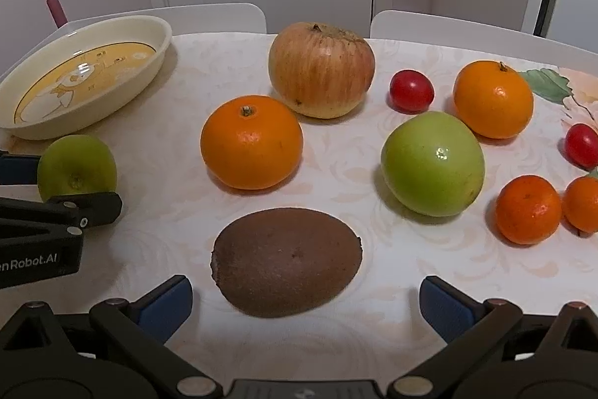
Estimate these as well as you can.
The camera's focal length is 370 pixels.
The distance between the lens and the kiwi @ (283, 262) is 0.144 m.
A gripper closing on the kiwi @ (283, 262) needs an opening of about 0.046 m.
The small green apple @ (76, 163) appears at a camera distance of 0.178 m.
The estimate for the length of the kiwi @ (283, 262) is 0.066 m.
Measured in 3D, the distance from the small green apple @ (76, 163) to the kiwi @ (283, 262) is 0.130 m.
